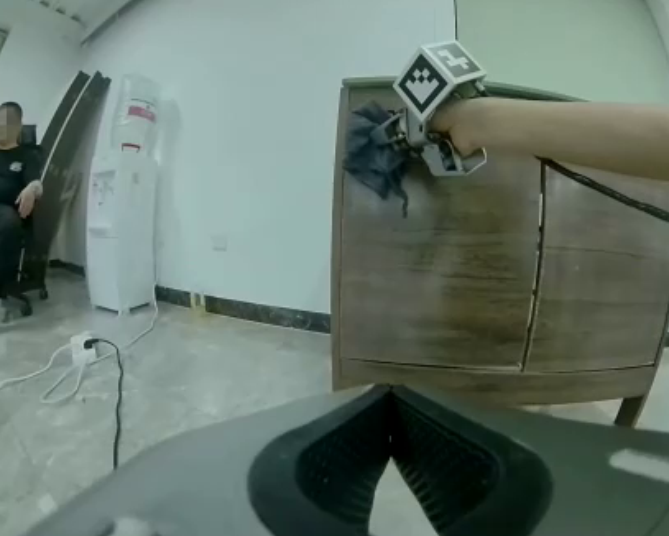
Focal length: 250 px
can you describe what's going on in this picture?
someone's arm is reaching in from the right, using a hand-held gripper with black and white markers to hold a dark cloth against a brown wooden cabinet. on the left there's a white water dispenser by the wall and a person sitting down, with some cables on the shiny floor. the dark jaws of another gripper show at the bottom.
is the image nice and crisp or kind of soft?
kind of soft, with a greenish tint
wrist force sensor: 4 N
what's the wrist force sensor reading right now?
4 N
Estimate the distance from the camera to the cloth near (378, 155).
38 cm
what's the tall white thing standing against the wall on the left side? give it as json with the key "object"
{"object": "water dispenser"}
Work out whether the spot at pixel (171, 125) or the spot at pixel (383, 265) is the more distant one.
the spot at pixel (171, 125)
